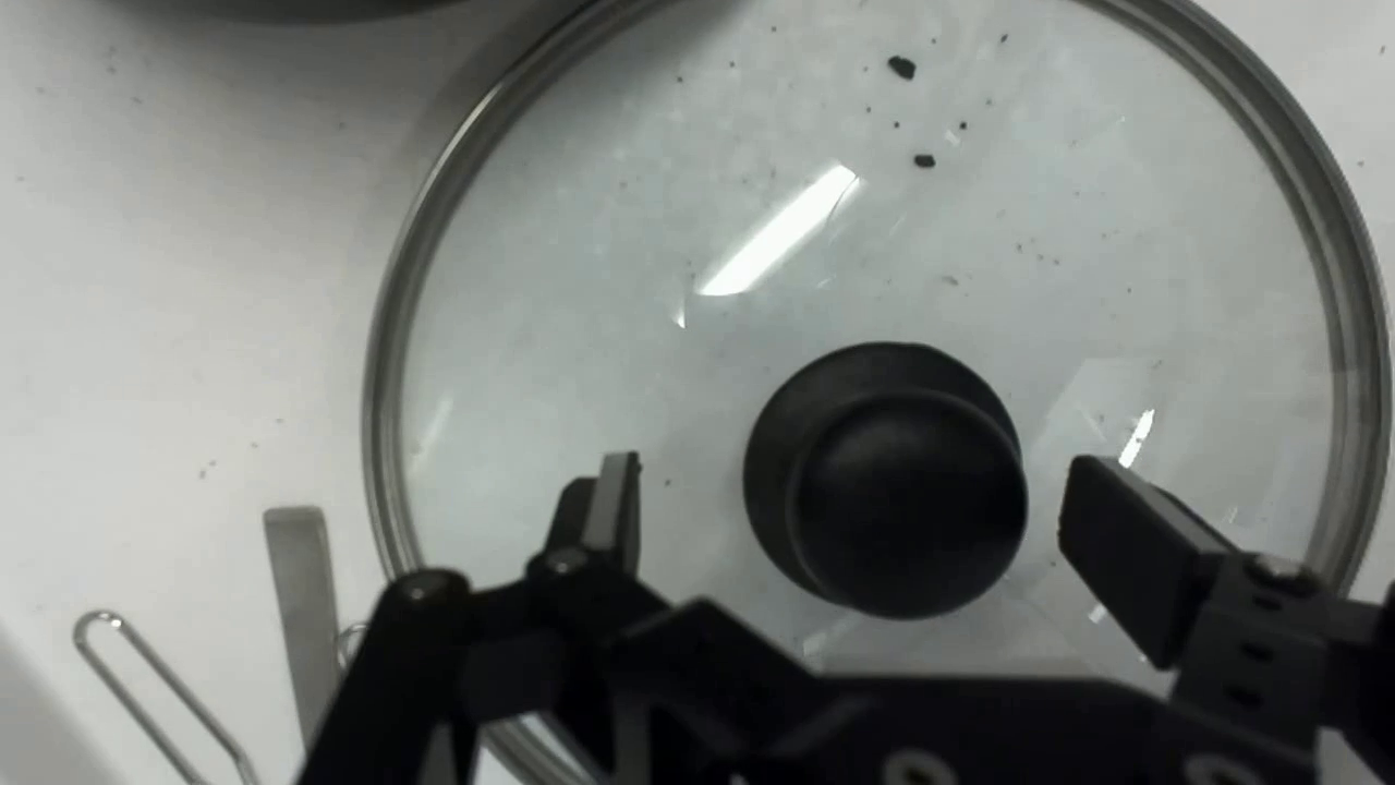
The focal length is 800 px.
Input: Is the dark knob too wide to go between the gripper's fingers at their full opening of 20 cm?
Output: Nope
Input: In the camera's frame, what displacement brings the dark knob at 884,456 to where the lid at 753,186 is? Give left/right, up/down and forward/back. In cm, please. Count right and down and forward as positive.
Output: (-2, -7, 4)
